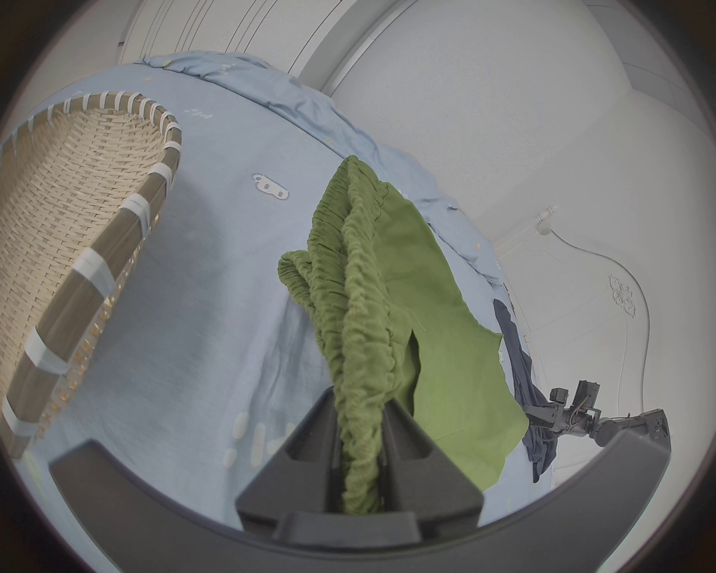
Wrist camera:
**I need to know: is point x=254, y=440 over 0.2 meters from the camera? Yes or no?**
no

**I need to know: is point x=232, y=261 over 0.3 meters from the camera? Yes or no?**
no

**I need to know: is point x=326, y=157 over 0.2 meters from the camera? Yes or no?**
yes

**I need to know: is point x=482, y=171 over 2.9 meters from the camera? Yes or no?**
no

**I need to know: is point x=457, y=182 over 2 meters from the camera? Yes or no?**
no

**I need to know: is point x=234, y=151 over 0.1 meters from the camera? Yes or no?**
yes

